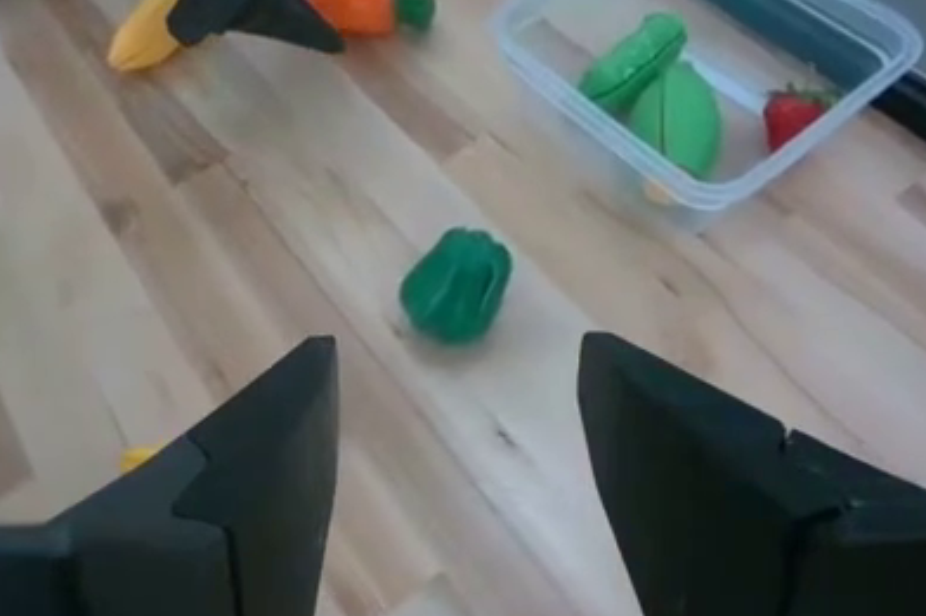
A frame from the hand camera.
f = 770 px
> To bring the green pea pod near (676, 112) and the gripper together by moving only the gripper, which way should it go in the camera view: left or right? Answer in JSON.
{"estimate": "right"}
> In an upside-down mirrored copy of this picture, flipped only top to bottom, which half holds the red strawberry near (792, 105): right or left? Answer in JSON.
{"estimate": "right"}
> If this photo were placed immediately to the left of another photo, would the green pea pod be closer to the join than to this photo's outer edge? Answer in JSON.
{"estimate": "yes"}
